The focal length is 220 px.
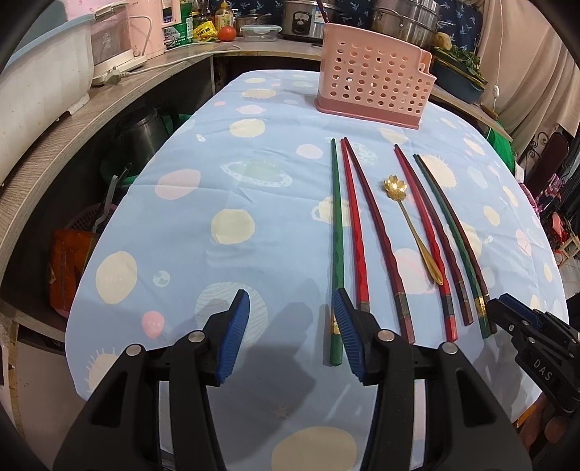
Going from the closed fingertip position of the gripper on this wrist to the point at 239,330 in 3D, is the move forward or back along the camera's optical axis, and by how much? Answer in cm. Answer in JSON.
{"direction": "back", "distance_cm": 3.4}

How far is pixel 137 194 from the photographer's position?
7.42 inches

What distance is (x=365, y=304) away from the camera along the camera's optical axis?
142 millimetres

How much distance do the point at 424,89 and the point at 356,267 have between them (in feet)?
1.069

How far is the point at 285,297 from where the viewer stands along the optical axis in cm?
14.5

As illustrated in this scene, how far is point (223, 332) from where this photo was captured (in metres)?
0.080

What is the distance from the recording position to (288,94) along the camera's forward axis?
342 millimetres

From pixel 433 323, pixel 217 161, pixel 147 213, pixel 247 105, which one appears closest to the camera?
pixel 433 323

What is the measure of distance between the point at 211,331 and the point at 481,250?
263 mm

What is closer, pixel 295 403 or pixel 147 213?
pixel 295 403

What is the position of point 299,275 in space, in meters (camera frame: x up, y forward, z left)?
(-0.029, 0.155, -0.006)

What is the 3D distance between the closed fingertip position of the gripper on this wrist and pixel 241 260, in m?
0.048

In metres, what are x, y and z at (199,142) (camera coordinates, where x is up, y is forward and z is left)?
(0.113, 0.239, 0.111)

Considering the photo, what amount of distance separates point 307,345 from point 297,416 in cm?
4.8

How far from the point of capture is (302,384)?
0.371ft

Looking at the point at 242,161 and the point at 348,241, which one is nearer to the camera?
the point at 348,241

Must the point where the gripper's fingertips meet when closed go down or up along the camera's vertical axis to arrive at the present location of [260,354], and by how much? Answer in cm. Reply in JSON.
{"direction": "down", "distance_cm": 3.9}

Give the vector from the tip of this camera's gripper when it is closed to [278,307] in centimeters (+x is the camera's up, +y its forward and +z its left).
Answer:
(-1.3, 1.1, 0.8)

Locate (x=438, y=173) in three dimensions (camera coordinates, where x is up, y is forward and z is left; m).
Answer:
(0.082, 0.242, -0.197)

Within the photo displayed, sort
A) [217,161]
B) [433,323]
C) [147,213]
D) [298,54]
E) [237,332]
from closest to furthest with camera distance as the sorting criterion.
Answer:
[237,332] < [433,323] < [147,213] < [217,161] < [298,54]

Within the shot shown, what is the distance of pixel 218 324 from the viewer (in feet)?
0.283

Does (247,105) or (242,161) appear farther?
(247,105)

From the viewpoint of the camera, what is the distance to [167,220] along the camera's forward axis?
6.80 inches

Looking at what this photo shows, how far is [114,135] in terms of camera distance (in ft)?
1.245

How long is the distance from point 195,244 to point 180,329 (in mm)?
67

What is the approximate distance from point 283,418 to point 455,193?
29.7cm

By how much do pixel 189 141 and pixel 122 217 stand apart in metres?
0.127
